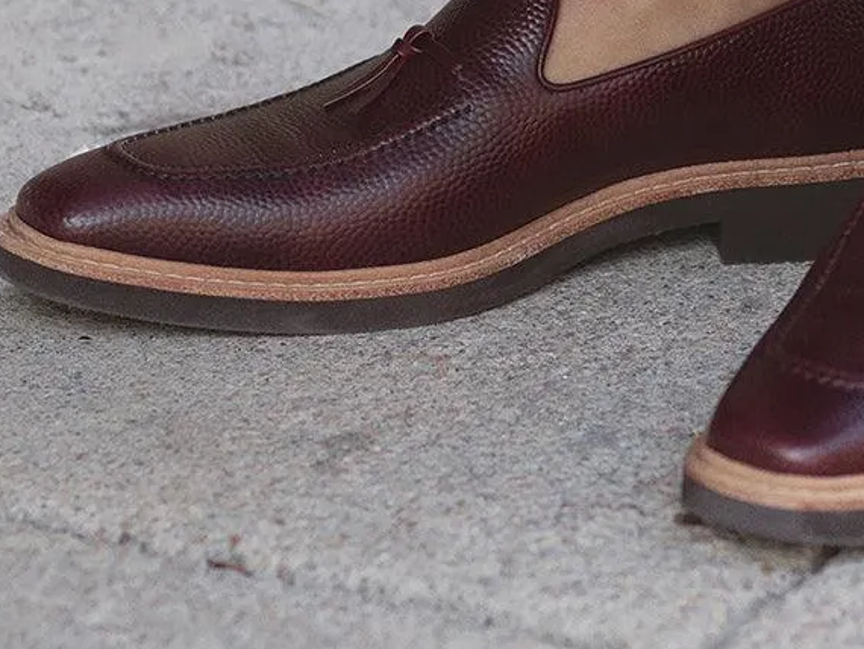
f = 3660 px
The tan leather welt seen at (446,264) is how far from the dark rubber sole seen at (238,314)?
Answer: Approx. 6 cm
